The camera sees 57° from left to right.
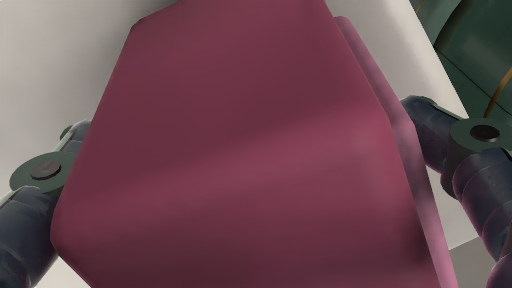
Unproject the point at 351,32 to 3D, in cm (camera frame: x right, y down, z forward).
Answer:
(2.1, -2.4, 10.2)

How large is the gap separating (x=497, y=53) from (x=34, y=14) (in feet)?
1.066

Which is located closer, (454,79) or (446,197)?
(446,197)

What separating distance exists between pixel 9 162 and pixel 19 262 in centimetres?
9.8

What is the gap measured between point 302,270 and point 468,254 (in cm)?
115.4

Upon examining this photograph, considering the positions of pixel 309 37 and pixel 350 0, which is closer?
pixel 309 37

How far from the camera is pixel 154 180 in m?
0.060

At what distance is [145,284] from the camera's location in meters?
0.066

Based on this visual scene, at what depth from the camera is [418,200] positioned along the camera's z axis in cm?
8.0

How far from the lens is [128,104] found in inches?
3.16

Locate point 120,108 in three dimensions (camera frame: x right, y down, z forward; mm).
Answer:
(-23, -6, 80)

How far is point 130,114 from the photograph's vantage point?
0.252ft

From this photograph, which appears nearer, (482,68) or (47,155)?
(47,155)

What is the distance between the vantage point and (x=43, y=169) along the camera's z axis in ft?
0.249

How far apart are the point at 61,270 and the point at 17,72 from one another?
3.27 inches

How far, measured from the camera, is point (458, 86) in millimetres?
384

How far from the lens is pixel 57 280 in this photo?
0.600ft

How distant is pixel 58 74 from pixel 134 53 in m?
0.045

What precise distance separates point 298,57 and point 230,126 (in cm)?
1.6

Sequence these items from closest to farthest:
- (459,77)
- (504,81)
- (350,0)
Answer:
(350,0) < (504,81) < (459,77)

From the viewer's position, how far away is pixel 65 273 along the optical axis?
0.594 ft

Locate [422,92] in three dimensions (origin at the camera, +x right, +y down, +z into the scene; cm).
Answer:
(5.1, -1.6, 14.4)

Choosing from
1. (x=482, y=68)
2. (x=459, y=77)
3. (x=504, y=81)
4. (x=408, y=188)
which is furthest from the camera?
(x=459, y=77)
